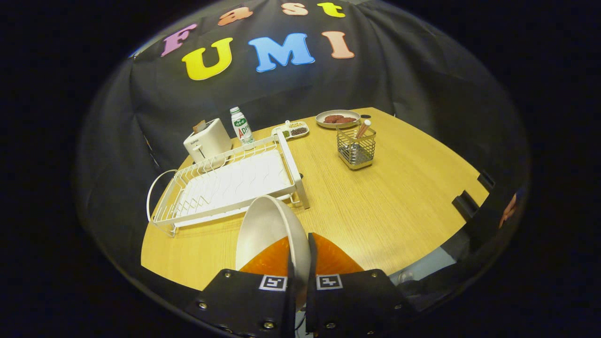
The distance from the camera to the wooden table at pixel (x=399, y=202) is 24.4 cm.
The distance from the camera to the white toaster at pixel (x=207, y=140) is 41.6 cm.
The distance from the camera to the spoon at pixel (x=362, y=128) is 29.5 cm.
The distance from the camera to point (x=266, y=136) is 61.9 cm.
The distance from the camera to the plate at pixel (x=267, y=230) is 20.5 cm.
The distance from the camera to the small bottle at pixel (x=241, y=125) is 47.9 cm.
